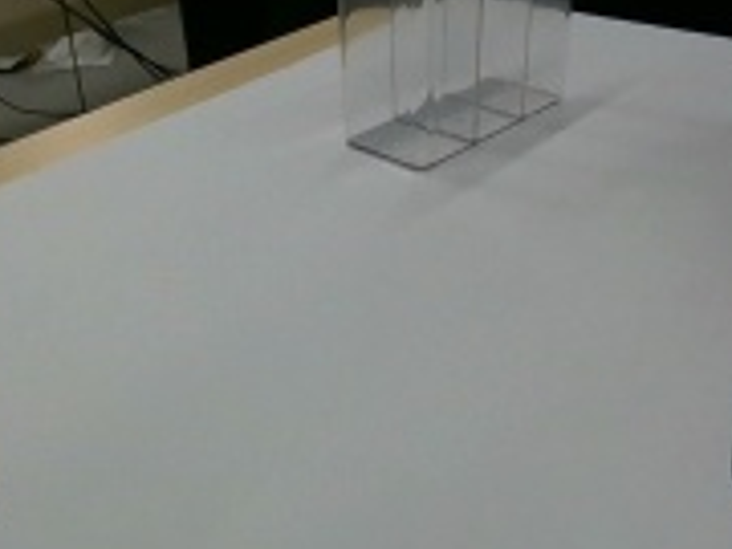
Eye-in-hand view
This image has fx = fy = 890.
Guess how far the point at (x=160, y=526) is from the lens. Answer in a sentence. The camera is 26.3 cm from the point at (x=160, y=526).
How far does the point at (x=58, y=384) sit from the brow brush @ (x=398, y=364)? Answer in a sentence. I can't spot any brow brush.
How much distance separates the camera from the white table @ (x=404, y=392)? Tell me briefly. Estimated at 31.4 cm.
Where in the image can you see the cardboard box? No cardboard box in view, so I can't say.
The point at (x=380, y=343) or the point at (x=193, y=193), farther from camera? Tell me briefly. Probably the point at (x=193, y=193).
